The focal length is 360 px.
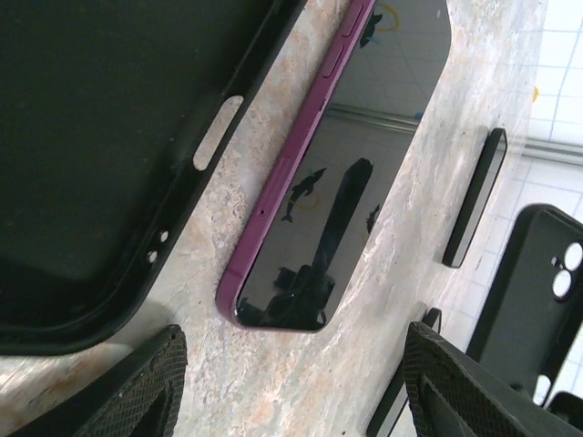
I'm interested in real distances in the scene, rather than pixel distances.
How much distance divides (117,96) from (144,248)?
0.104ft

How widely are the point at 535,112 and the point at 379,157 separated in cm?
65.3

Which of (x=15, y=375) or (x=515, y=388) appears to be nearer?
(x=15, y=375)

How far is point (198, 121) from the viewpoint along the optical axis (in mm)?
76

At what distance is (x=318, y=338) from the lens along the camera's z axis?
17.3 centimetres

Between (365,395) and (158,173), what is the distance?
0.273 meters

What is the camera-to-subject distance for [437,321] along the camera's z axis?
387mm

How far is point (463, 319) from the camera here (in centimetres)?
71.5

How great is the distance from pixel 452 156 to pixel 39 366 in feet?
0.901

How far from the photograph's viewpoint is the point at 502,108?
0.377 metres

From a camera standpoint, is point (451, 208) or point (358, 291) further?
point (451, 208)

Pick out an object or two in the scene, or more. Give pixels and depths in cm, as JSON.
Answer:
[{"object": "purple phone", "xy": [351, 164], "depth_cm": 12.9}, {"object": "empty case", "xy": [92, 137], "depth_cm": 5.9}]

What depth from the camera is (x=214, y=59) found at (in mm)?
74

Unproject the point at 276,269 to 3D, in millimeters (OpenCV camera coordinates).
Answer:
(-4, 15, 111)

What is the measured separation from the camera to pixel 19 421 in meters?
0.070

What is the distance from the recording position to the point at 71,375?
0.075m

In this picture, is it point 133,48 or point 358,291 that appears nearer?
point 133,48

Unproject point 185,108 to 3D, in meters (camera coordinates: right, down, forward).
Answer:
(-0.021, -0.022, 0.072)
